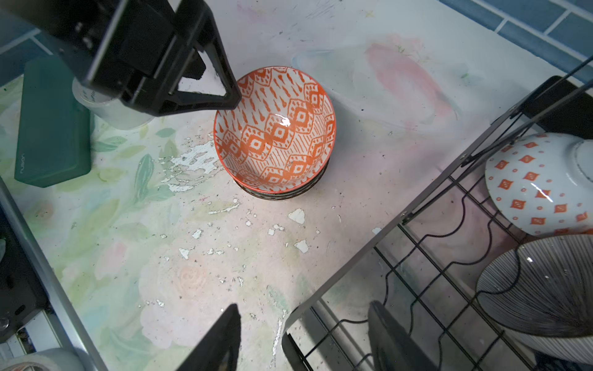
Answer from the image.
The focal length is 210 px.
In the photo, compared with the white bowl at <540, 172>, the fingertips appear lower.
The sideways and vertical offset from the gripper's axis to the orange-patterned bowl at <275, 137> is 1.1 inches left and 1.3 inches up.
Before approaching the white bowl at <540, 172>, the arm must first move 9.5 inches right and 0.5 inches up.
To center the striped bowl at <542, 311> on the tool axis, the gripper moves 9.2 inches right and 3.7 inches down.
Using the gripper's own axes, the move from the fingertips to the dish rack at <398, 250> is 4.7 inches right, 3.2 inches down and 5.3 inches forward.
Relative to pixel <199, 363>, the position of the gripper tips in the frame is higher.
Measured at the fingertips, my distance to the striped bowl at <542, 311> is 10.2 inches.
